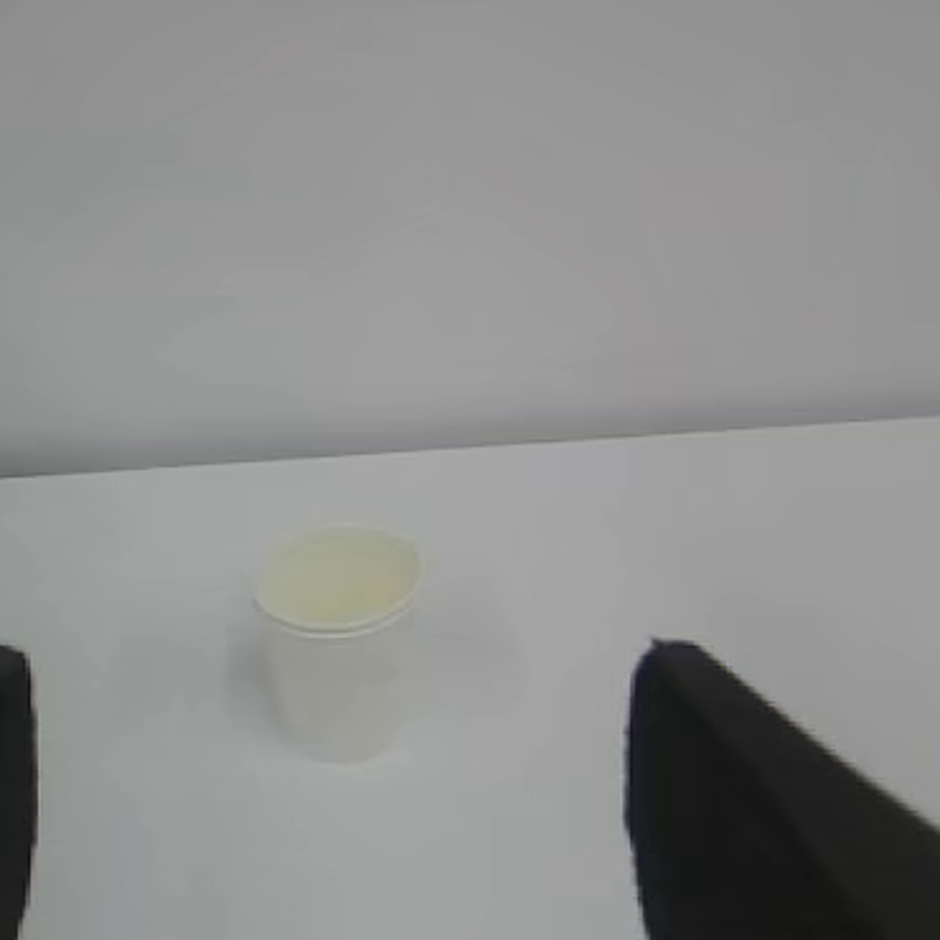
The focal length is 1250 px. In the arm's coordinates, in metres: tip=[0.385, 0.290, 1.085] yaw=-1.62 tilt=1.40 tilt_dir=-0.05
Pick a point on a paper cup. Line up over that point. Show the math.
Paper cup: pixel (339, 638)
Where the gripper would land: below the picture
Gap right in the picture ≈ 0.014 m
Gap up in the picture ≈ 0.294 m
Picture right, in the arm's axes = (cos(yaw), sin(yaw)) = (cos(-1.62), sin(-1.62)) = (-0.049, -0.999)
Picture up, in the arm's axes = (-sin(yaw), cos(yaw)) = (0.999, -0.049)
Move = gap right · picture right + gap up · picture up = 0.014 · (-0.049, -0.999) + 0.294 · (0.999, -0.049) = (0.293, -0.028) m
Goal = tip + move = (0.385, 0.290) + (0.293, -0.028) = (0.678, 0.262) m
Length of the move = √(0.293² + (-0.028)²) = 0.294 m
Already lined up (within 0.02 m)? 0.294 ≥ 0.02, so no
